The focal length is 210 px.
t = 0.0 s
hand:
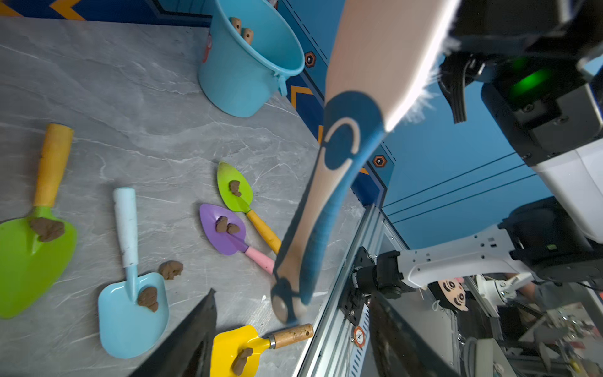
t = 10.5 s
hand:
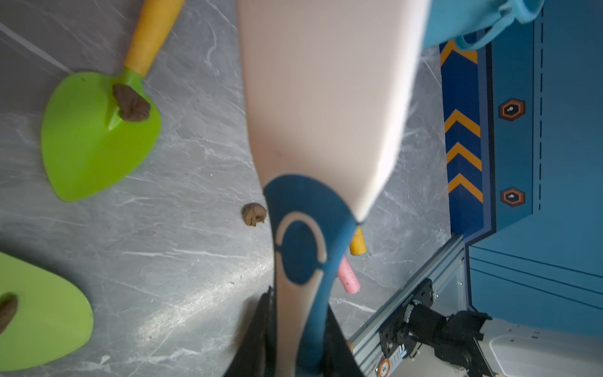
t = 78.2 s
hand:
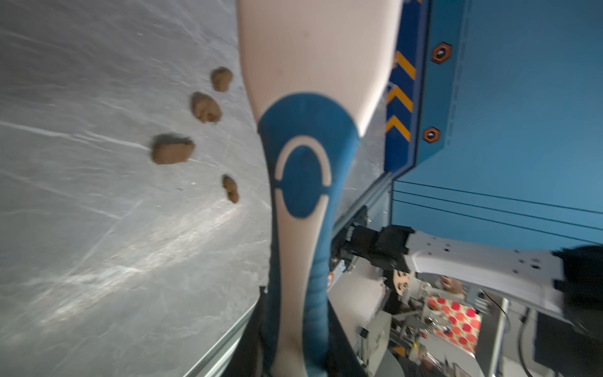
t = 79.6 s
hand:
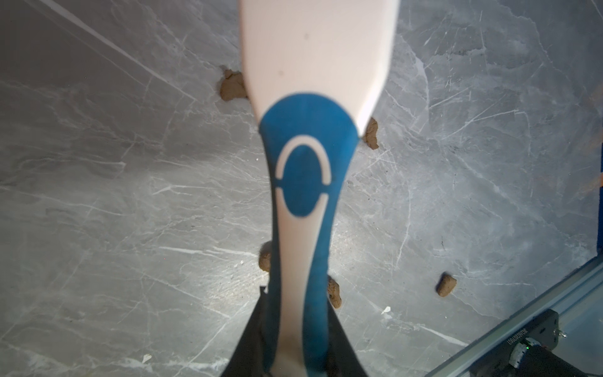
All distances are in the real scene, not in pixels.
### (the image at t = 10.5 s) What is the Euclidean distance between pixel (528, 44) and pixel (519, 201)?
approx 327 mm

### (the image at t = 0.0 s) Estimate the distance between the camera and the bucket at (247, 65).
Looks like 388 mm.

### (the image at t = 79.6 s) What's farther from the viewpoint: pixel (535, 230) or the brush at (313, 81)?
Farther: pixel (535, 230)

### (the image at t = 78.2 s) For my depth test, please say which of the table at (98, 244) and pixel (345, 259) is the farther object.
Pixel (345, 259) is the farther one.

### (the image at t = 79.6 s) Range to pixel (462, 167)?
Depth: 265 mm.

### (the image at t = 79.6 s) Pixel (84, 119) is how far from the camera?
The depth is 148 mm.

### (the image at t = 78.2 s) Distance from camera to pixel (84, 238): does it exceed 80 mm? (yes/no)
yes

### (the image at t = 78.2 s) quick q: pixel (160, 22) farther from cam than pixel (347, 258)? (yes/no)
no

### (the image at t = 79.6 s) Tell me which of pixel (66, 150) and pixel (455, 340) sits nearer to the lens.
The closer one is pixel (66, 150).

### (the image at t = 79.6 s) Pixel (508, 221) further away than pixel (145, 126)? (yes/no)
yes

